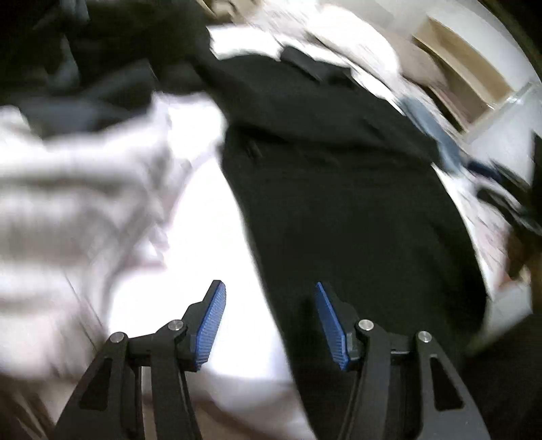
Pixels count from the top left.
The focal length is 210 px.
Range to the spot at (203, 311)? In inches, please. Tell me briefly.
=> Approximately 3.4 inches.
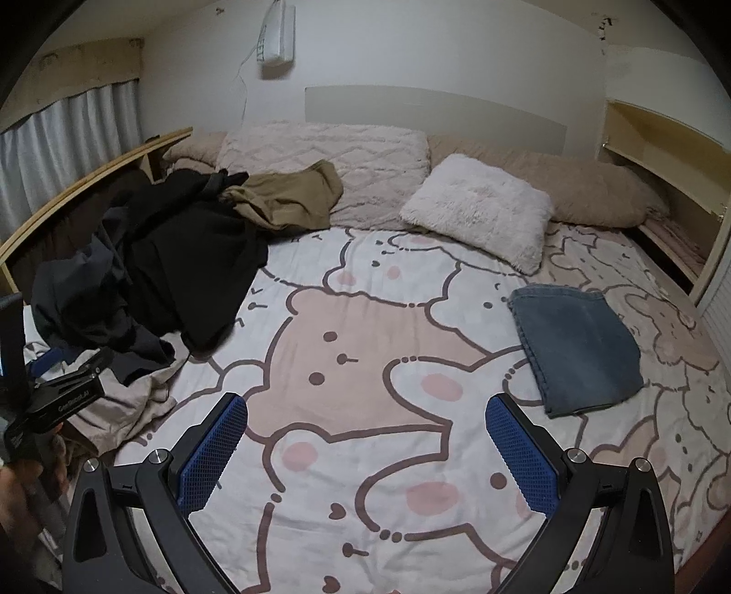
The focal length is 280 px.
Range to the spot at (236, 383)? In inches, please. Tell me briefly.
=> Approximately 15.8 inches.
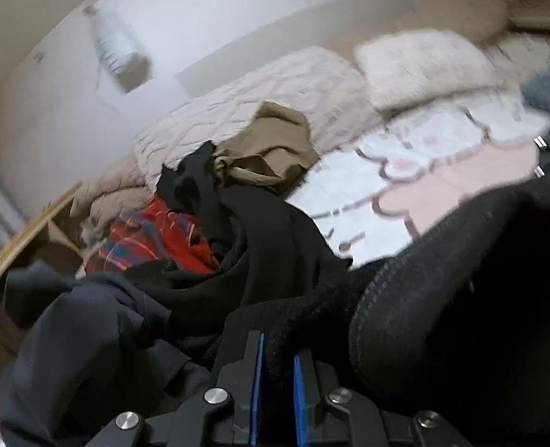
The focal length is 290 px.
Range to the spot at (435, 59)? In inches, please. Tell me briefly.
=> Approximately 22.0 inches.
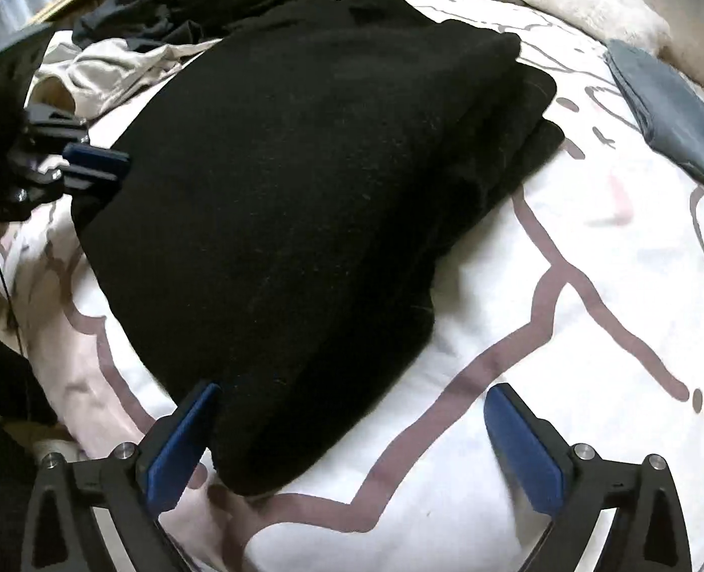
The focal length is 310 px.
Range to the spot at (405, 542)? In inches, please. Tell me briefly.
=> Approximately 3.7 inches.
